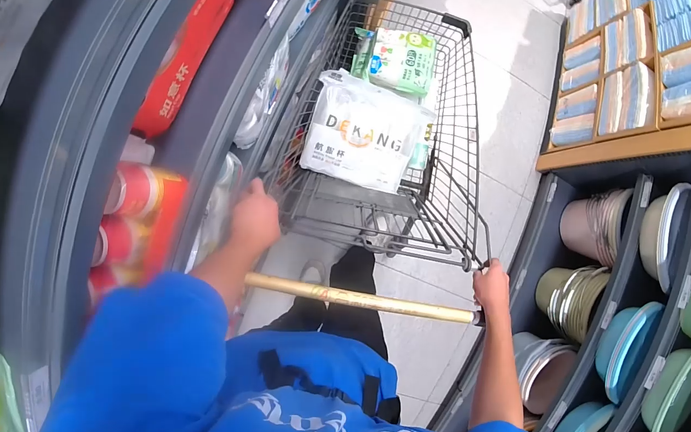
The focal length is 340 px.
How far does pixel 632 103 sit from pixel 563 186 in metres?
0.626

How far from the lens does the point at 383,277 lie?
5.346 feet

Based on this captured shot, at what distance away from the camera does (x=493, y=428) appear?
37.7 cm

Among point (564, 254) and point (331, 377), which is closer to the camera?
point (331, 377)

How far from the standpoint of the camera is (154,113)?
43.8 centimetres

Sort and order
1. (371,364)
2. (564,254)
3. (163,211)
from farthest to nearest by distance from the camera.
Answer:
(564,254) → (371,364) → (163,211)

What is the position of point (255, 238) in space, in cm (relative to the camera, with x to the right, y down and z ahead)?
(-15.7, 3.9, 57.2)

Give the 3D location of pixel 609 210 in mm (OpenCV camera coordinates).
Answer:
(1148, -43, 1135)

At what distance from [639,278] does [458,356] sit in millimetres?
1071

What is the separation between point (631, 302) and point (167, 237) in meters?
1.489

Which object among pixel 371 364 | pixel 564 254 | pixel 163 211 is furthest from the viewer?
pixel 564 254

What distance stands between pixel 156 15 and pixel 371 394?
63.6cm

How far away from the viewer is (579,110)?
137.1cm

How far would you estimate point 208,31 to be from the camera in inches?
18.46

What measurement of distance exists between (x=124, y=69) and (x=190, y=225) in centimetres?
33.9

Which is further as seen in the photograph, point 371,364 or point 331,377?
point 371,364

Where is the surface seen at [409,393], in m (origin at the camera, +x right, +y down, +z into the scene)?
(0.381, 1.027, 1.748)

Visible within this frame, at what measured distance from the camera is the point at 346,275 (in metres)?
1.373

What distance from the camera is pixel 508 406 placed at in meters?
0.418

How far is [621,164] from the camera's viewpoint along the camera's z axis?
106.2 cm

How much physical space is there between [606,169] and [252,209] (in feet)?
4.760

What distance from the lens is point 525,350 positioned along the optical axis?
4.483 ft
